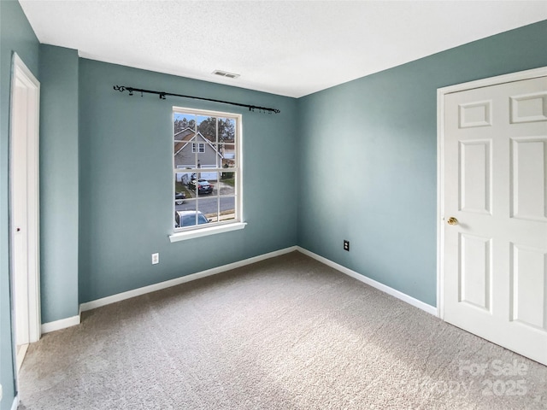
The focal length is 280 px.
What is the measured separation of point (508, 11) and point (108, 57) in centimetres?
317

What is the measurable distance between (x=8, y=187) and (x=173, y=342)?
5.05ft

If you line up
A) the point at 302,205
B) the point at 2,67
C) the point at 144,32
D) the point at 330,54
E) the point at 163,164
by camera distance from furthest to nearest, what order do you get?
1. the point at 302,205
2. the point at 163,164
3. the point at 330,54
4. the point at 144,32
5. the point at 2,67

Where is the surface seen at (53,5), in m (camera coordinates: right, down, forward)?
(-1.41, -1.28, 1.80)

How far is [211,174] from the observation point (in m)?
3.55

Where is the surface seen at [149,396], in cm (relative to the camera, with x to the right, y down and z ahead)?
(-76, 118, 173)

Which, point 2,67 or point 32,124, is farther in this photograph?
point 32,124

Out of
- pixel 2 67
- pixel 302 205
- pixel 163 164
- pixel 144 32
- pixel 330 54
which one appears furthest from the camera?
pixel 302 205

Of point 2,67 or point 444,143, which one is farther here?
point 444,143

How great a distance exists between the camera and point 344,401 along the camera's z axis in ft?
5.55

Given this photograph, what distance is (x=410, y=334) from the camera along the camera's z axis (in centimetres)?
236

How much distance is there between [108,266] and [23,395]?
1.27m

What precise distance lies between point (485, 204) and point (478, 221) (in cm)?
15

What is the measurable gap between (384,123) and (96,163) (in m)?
2.96

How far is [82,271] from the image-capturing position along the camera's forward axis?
2719mm

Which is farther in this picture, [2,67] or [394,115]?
[394,115]

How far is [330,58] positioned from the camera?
262 cm

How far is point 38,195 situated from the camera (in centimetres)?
228

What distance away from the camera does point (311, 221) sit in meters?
4.14

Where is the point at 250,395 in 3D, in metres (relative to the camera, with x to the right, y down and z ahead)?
(-0.14, 1.18, 1.74)

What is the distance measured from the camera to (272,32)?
6.90 ft

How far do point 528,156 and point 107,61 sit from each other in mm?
3654

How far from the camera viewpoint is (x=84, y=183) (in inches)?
105
